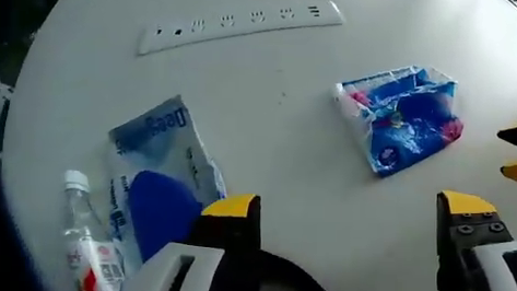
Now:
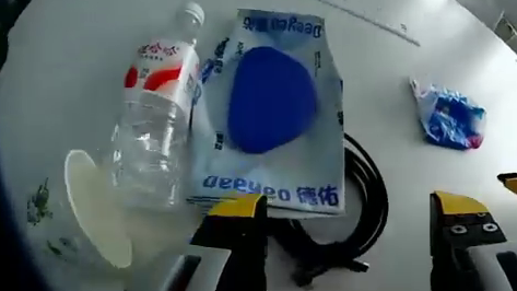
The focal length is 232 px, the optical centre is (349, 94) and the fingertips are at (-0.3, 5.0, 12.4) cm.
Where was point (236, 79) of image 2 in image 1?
[135, 224]
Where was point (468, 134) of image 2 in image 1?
[440, 122]
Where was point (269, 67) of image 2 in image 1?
[151, 201]
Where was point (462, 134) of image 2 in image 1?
[431, 126]
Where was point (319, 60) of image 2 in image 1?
[193, 162]
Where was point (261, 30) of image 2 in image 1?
[132, 149]
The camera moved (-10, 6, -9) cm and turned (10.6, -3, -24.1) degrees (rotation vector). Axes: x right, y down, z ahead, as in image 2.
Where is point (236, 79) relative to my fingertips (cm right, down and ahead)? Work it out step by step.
Match in image 1: (135, 224)
Lens distortion: too large to triangulate
Depth by eye ≈ 18.4 cm
Right of the camera ≈ -9.8 cm
Down from the camera ≈ -1.4 cm
Offset = (right, down, depth) − fingertips = (-9.8, -1.4, 18.4) − (-0.3, 5.0, 12.4) = (-9.5, -6.4, 6.0) cm
Is that point where the fingertips would close? no
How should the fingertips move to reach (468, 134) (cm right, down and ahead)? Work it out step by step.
Match in image 1: (440, 122)
Lens distortion: large, but it mostly cancels out here
With the camera's turn undone = (440, 122) rotated by (-10.6, 3, 24.1) degrees = (429, 208)
Parallax in y = 208 − 134 = 74 px
Pixels from centre = 208 − 94 = 114 px
Depth = (focal length × move down − pixels from centre × move ahead) ÷ parallax = (232 × 6 − 114 × (-9)) ÷ 74 = (1392 − (-1026)) ÷ 74 = 2418 ÷ 74 = 32.7 cm
Right of the camera ≈ 18.8 cm
Down from the camera ≈ 6.1 cm
Offset = (right, down, depth) − fingertips = (18.8, 6.1, 32.7) − (-0.3, 5.0, 12.4) = (19.1, 1.1, 20.3) cm
Is that point where the fingertips would close? no
